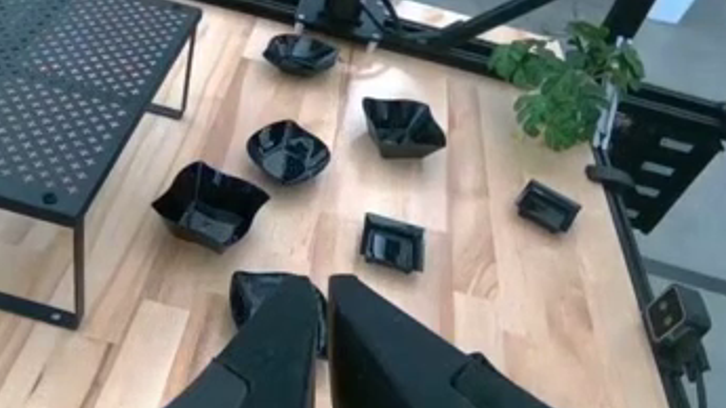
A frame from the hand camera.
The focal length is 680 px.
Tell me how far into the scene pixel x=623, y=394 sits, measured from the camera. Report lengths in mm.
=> 637
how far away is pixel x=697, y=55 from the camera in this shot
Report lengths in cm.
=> 337
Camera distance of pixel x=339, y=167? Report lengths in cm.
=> 76
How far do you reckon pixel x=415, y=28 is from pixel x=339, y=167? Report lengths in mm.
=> 347
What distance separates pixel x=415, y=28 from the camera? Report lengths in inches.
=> 40
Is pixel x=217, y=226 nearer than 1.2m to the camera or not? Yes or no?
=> yes
